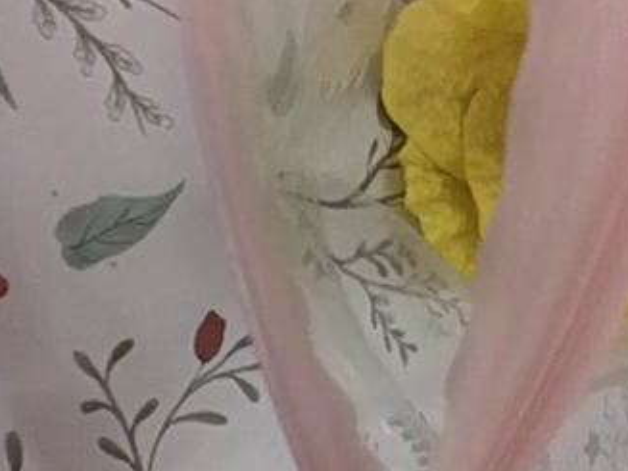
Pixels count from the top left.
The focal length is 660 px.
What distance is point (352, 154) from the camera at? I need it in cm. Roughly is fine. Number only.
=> 18
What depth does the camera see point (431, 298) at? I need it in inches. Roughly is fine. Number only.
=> 8
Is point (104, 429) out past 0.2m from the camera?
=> no
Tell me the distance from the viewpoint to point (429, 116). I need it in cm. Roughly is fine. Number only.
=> 18
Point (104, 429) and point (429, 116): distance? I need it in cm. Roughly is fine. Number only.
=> 12
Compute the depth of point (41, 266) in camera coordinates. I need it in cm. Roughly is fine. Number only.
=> 12
